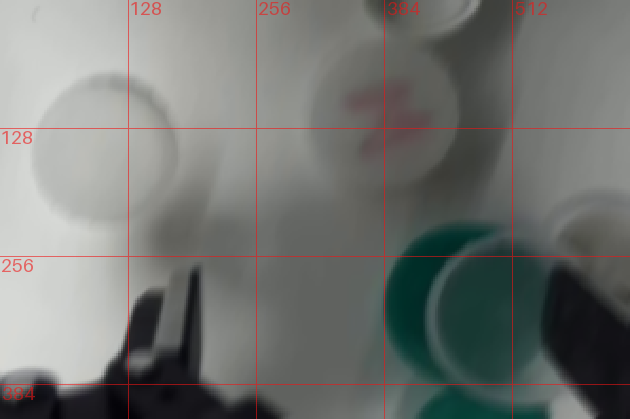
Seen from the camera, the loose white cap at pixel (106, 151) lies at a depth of 19 cm.
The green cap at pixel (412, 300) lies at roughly 18 cm from the camera.
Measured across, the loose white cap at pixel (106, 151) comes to 4 cm.
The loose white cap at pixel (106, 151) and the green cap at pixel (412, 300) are 9 cm apart.
